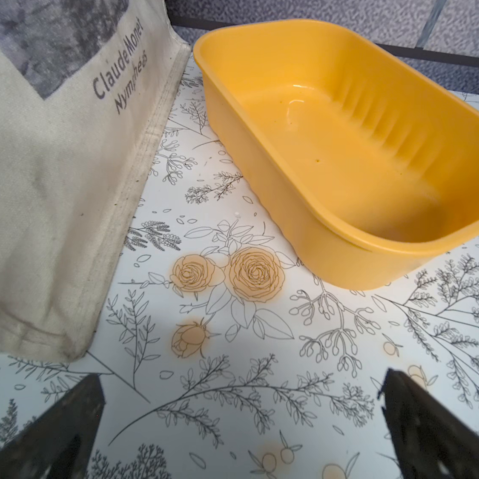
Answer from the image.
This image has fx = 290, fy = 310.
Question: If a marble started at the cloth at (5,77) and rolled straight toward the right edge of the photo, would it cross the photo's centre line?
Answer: Yes

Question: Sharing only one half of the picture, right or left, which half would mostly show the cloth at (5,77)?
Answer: Left

